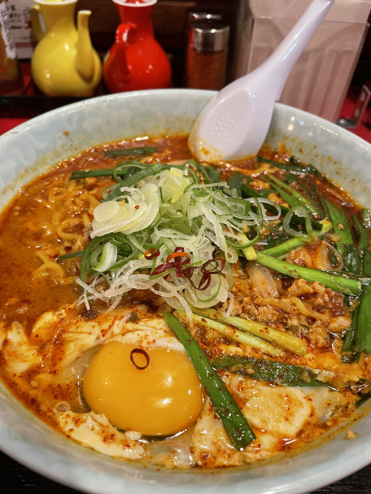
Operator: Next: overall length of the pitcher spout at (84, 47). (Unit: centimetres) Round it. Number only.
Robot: 8
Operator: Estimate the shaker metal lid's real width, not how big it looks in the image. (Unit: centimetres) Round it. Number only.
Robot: 4
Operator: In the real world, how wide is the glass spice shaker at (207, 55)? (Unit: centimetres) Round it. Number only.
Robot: 5
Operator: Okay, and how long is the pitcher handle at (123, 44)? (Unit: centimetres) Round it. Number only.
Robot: 6
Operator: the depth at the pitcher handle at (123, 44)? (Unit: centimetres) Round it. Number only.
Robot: 54
